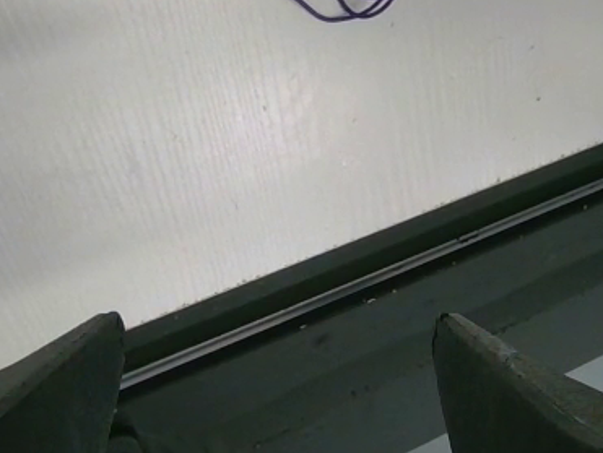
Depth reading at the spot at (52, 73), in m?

0.234 meters, roughly.

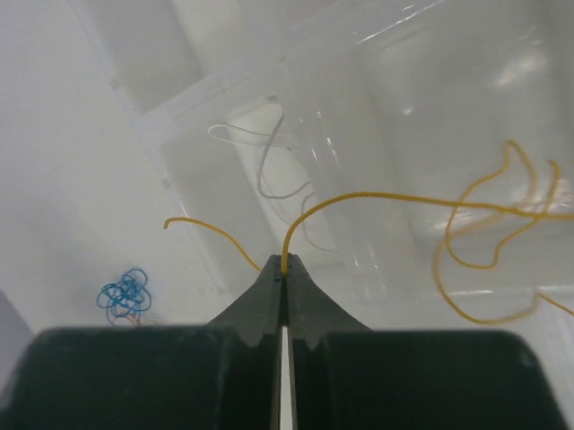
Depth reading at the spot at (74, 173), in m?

0.422 meters, roughly.

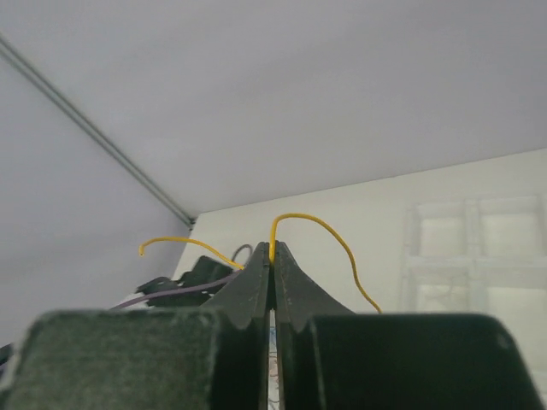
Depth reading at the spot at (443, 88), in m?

0.678 meters, roughly.

